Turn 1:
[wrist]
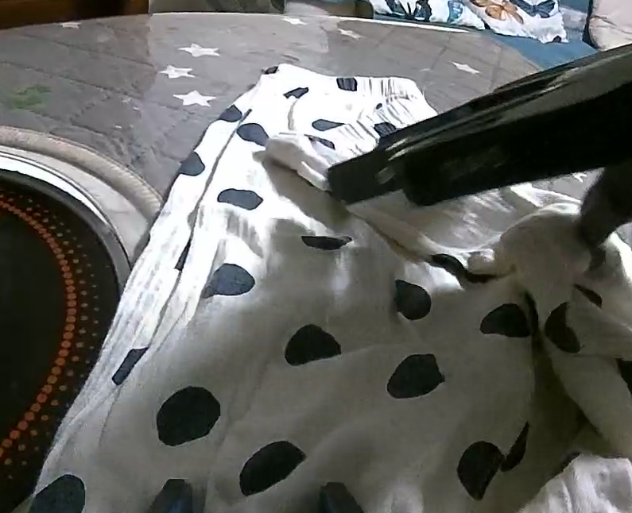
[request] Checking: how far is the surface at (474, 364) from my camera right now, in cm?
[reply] 20.3cm
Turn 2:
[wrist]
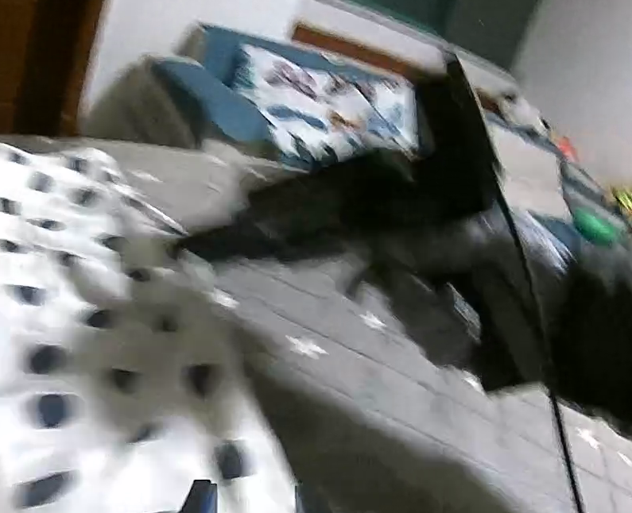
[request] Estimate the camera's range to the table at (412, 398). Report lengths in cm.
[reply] 39.0cm
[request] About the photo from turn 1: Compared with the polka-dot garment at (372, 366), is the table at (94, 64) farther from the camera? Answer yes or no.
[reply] yes
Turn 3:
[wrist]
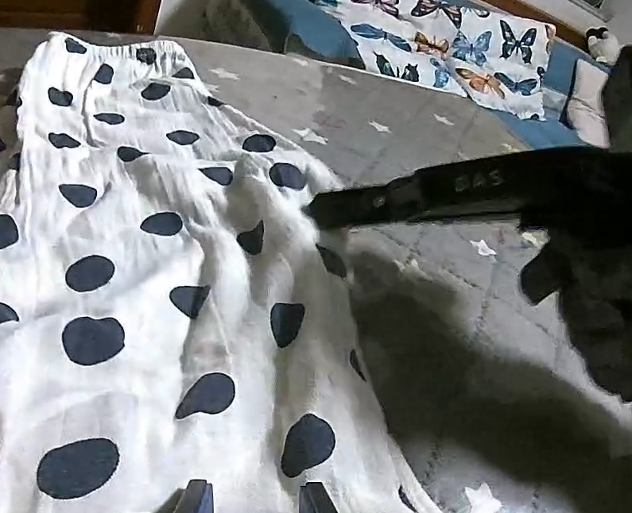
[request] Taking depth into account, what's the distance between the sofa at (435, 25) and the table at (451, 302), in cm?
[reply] 214.9cm
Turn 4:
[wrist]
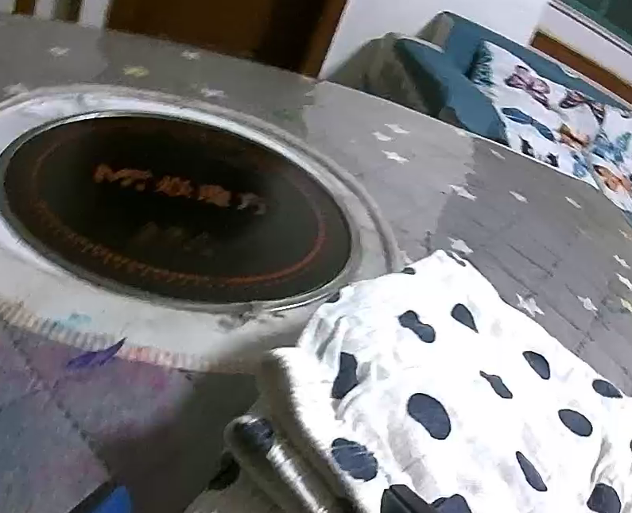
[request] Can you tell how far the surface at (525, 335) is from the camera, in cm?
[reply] 32.9cm
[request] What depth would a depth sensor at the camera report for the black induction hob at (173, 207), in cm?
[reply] 35.8cm
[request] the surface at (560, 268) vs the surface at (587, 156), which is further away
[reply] the surface at (587, 156)
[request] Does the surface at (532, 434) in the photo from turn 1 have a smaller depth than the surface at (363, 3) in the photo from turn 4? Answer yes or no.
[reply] yes
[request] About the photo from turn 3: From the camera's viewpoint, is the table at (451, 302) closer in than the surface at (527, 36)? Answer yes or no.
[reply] yes
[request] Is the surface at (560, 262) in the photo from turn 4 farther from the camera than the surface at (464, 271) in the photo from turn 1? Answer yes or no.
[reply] yes
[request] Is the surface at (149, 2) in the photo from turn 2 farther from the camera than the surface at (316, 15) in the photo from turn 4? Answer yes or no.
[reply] no
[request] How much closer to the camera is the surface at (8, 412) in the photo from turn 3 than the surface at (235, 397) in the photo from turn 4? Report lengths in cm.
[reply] 8.5cm
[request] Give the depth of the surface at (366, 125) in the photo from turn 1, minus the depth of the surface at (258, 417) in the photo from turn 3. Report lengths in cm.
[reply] 16.3cm
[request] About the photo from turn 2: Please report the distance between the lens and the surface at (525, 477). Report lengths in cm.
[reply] 34.9cm
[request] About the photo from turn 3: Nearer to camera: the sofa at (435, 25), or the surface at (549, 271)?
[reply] the surface at (549, 271)
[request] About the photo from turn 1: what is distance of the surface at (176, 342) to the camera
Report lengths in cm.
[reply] 20.0cm
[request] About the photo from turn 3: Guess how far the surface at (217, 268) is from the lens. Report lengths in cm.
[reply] 25.7cm
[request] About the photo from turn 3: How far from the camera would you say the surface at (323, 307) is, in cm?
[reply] 25.0cm
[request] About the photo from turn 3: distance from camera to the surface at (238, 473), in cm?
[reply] 17.6cm
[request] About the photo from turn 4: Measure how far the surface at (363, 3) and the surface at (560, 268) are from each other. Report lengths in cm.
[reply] 198.9cm
